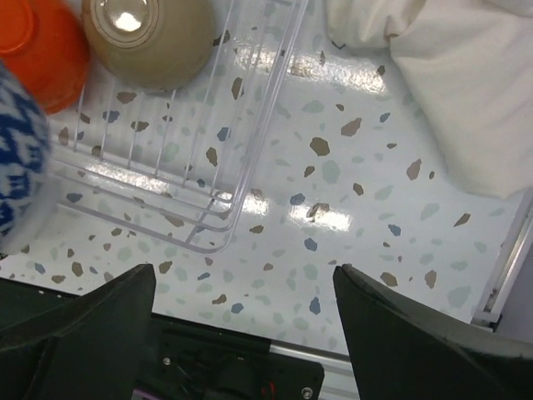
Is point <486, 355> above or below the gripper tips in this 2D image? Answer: Below
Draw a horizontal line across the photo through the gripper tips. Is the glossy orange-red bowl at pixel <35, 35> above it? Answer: Yes
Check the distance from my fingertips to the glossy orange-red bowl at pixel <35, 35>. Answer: 25.6 centimeters
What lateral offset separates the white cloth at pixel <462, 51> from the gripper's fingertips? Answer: Right: 16.5 centimeters
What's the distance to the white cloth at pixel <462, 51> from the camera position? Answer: 27.1 centimeters
